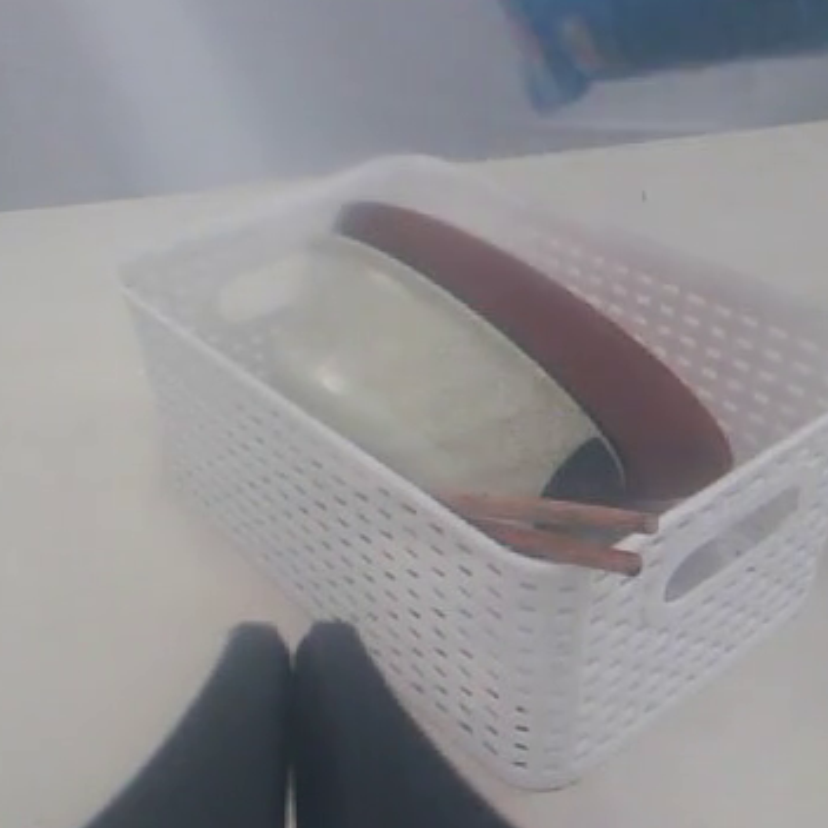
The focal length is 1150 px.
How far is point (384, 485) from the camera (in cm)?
30.0
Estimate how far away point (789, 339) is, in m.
0.373
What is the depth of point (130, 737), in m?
0.345
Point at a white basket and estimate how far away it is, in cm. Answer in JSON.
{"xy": [542, 662], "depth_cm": 29.4}
